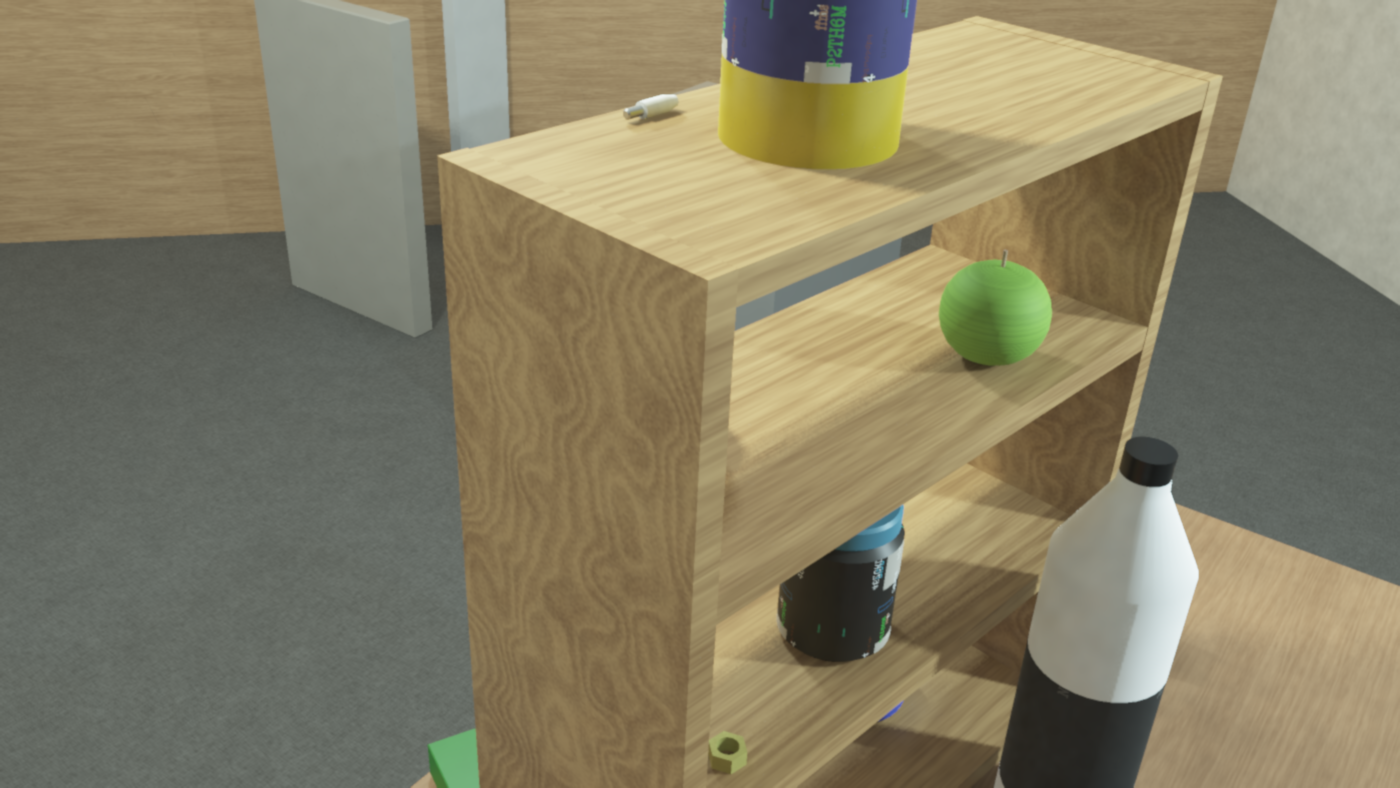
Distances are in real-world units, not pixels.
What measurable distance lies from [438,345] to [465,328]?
259.5cm

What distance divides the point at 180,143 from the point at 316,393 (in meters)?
1.077

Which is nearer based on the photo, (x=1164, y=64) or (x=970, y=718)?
(x=1164, y=64)

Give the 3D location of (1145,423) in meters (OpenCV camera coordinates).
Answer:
(1.045, 0.069, 2.957)

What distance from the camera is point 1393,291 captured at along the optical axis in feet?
11.820

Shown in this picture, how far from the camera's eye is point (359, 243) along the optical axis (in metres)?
3.146

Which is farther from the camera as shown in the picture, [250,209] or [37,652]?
[250,209]

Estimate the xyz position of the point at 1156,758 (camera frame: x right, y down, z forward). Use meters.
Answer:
(0.343, 0.274, 0.947)

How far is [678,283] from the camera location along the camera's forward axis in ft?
1.581

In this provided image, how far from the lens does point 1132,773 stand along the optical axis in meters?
0.819

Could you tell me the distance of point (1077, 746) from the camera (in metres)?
0.796

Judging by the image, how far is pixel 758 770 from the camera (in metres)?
0.686

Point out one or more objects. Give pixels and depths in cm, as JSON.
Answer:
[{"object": "plug", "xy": [651, 107], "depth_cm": 62.6}]

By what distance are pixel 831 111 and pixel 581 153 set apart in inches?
4.58

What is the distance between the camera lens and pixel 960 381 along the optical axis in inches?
29.14

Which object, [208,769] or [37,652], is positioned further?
[37,652]

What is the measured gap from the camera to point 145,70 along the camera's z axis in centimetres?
340.0

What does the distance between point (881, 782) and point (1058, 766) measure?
0.135 m
